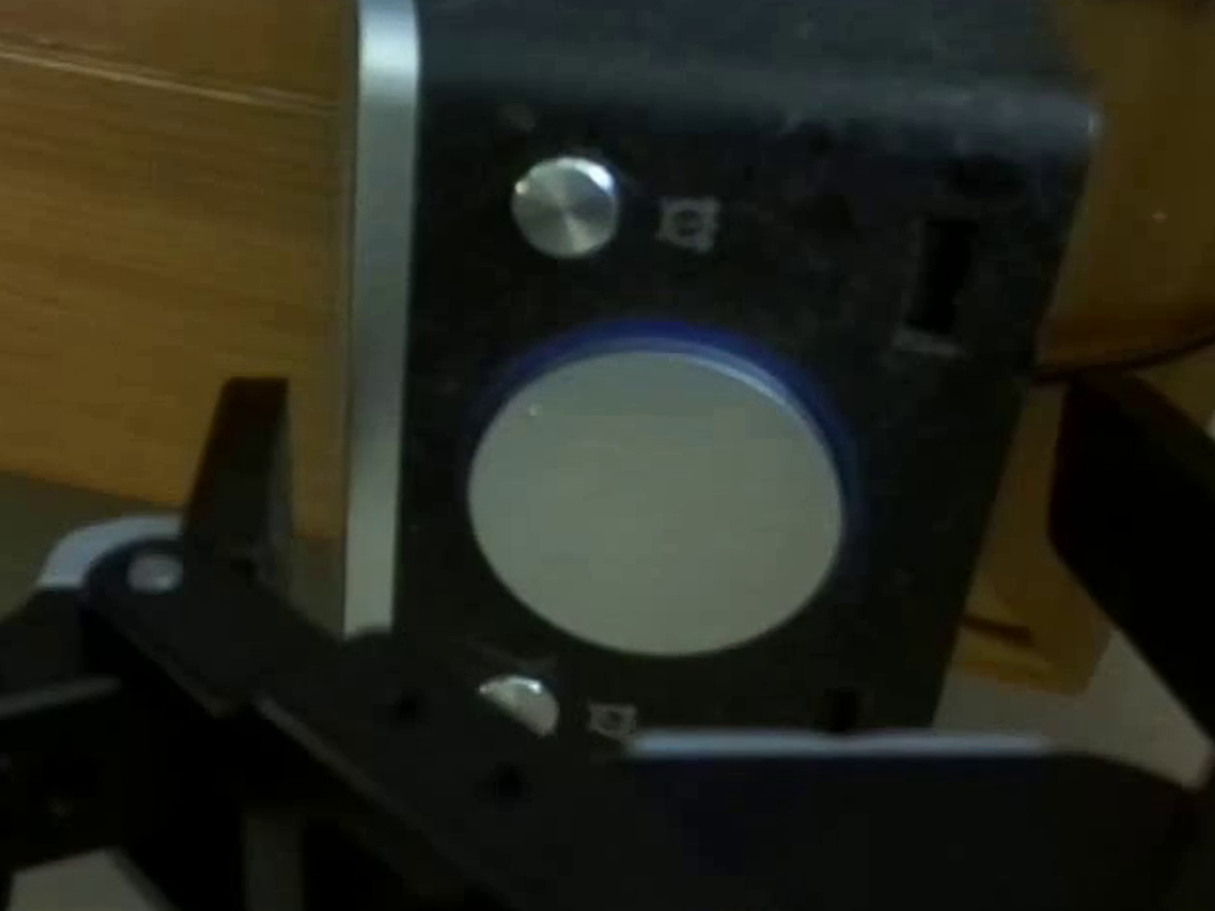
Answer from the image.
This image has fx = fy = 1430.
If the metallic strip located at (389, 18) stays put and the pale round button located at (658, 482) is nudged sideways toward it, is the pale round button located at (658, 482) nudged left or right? left
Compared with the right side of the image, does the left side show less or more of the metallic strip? more
